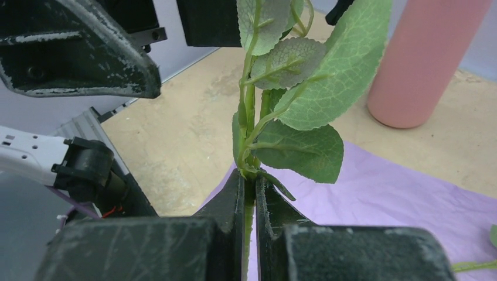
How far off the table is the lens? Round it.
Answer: approximately 0.44 metres
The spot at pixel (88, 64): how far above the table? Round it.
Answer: approximately 0.38 metres
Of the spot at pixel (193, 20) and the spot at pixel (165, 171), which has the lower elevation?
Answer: the spot at pixel (165, 171)
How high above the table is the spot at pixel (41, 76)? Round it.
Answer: approximately 0.37 metres
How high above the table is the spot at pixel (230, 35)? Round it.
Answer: approximately 0.34 metres
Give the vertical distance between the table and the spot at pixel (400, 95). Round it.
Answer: approximately 0.09 metres
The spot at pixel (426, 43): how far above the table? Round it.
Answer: approximately 0.19 metres
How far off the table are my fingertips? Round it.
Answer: approximately 0.30 metres
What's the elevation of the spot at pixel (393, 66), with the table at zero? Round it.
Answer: approximately 0.13 metres
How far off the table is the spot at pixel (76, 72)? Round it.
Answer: approximately 0.37 metres
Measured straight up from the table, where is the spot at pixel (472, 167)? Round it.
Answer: approximately 0.00 metres
